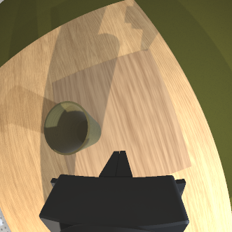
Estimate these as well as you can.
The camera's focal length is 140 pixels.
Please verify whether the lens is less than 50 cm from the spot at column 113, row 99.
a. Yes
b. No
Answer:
a.
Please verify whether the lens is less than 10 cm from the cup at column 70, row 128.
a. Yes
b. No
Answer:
b.
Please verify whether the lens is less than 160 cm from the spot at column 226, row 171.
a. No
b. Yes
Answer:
b.
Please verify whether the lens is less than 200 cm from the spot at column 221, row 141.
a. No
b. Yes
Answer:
b.
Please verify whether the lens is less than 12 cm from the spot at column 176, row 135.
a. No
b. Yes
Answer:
a.
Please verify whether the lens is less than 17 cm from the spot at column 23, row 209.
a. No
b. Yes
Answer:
a.
